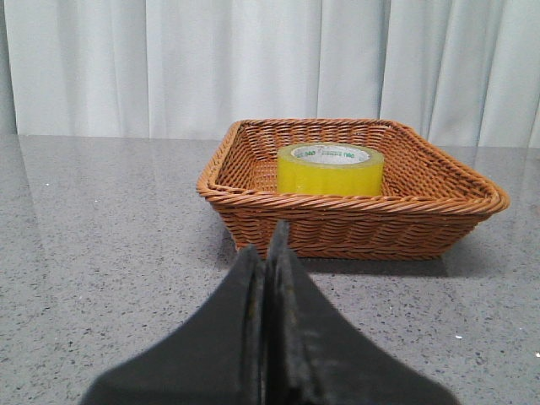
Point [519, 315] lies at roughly 28.3 centimetres from the camera.
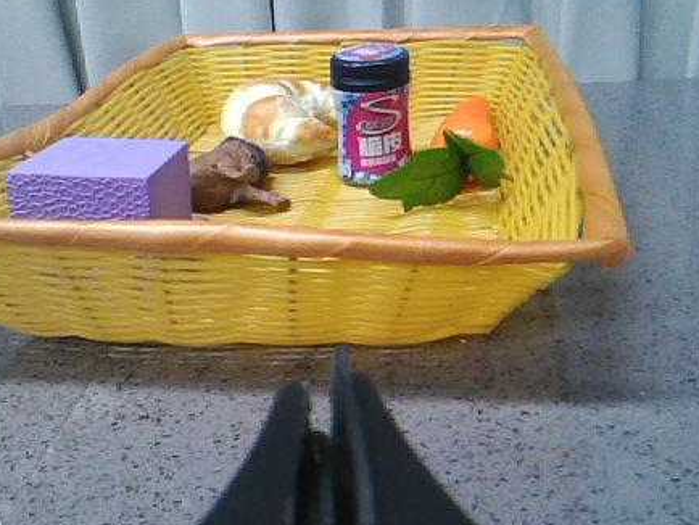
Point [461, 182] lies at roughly 44.8 centimetres from the camera.
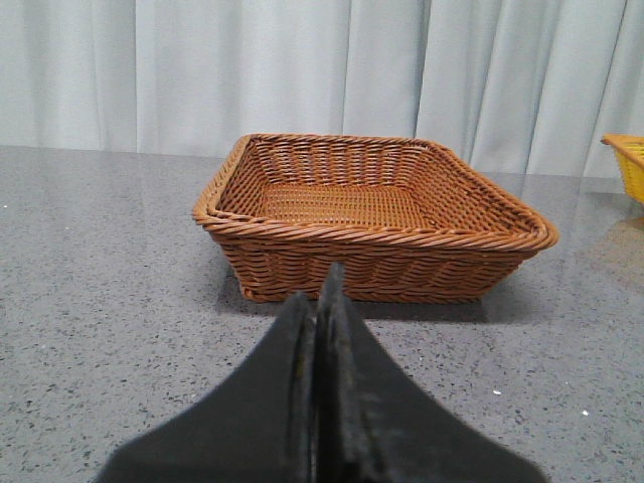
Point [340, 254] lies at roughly 30.8 centimetres from the camera.
